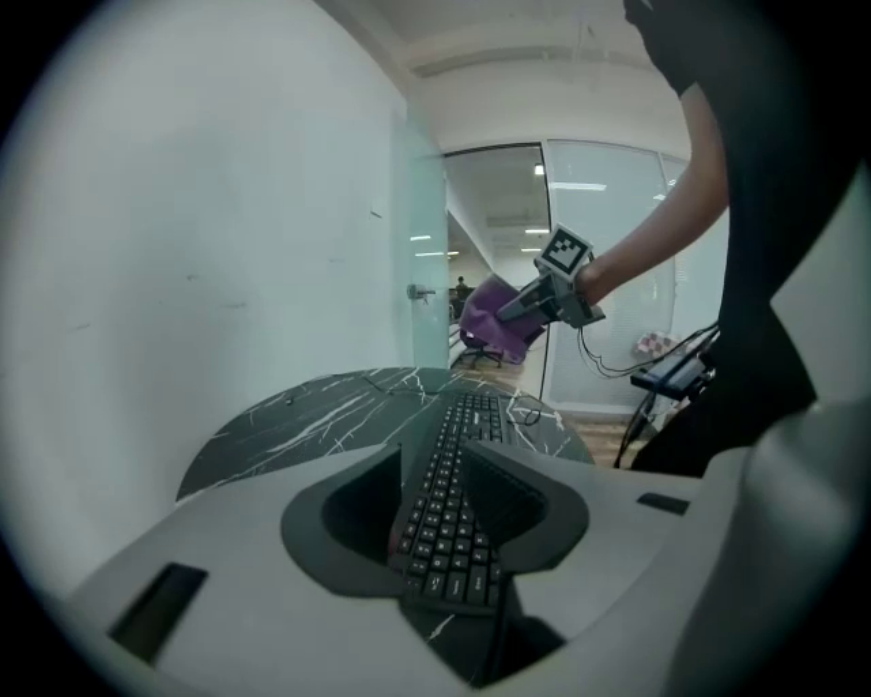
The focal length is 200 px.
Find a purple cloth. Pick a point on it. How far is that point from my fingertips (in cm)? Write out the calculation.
Where the fingertips would meet: pixel (448, 440), depth ≈ 11.0 cm
Purple cloth: pixel (515, 335), depth ≈ 37.0 cm
Ahead = object depth - fingertip depth = 37.0 - 11.0 = 26.0 cm
Right of the fingertips ≈ 14.4 cm
Down from the fingertips ≈ -7.3 cm
Total distance = √(ahead² + right² + down²) = √(26.0² + 14.4² + (-7.3)²) = 30.6 cm
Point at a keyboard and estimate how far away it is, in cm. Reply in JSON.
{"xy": [449, 535], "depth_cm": 17.4}
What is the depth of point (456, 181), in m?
1.913
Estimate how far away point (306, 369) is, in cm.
63.6
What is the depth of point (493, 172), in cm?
177.3
